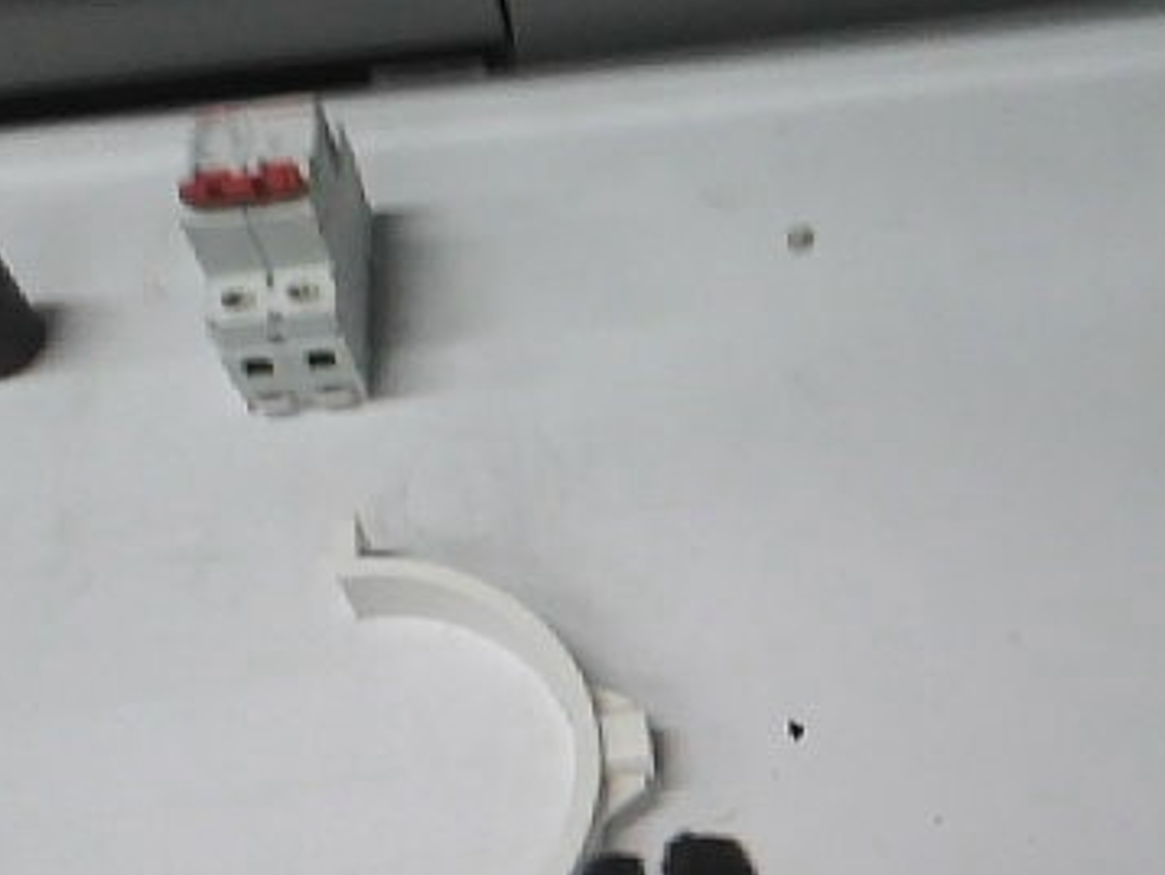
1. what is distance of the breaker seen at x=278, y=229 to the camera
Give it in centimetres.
42.1 cm.
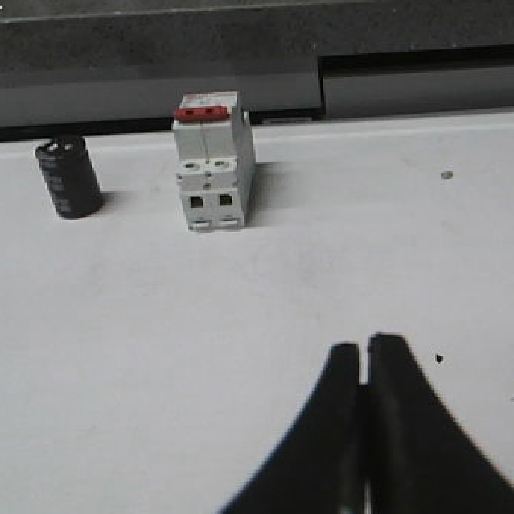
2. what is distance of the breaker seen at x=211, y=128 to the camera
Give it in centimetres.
44.0 cm.
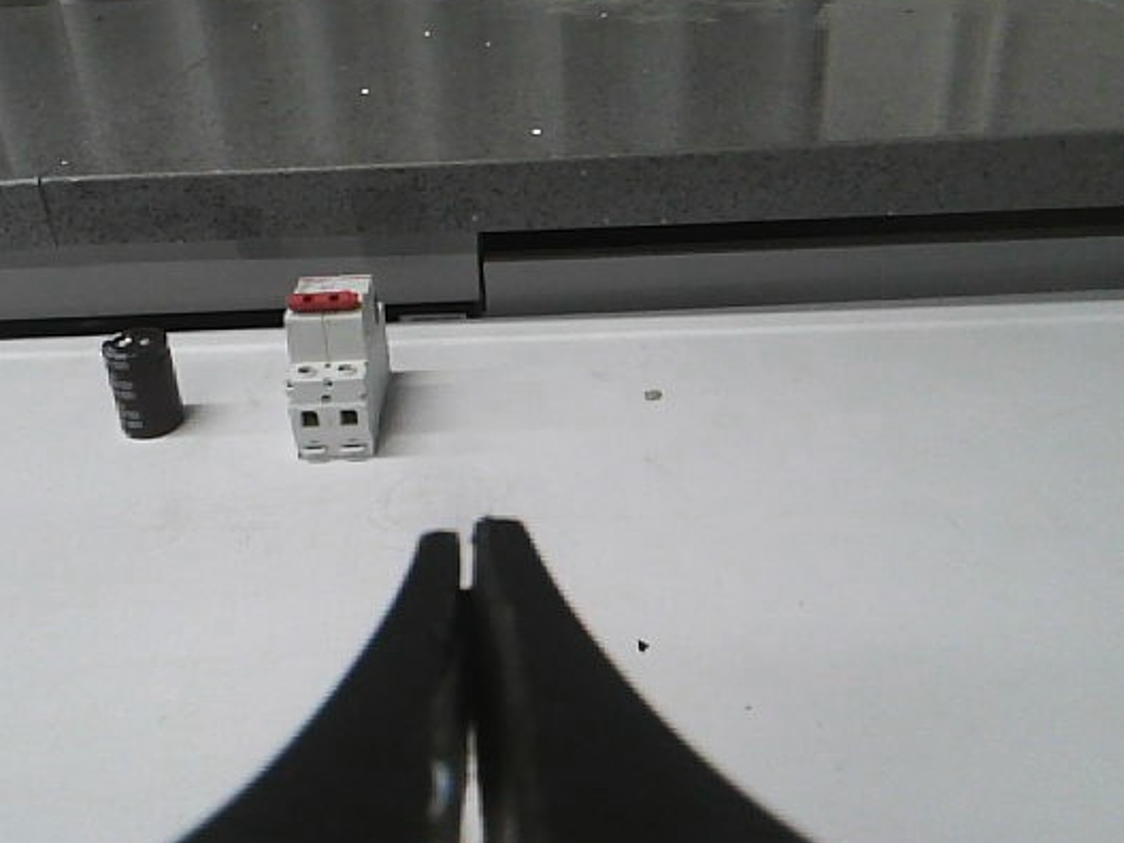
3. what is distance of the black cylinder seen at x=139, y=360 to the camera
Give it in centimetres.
48.6 cm.
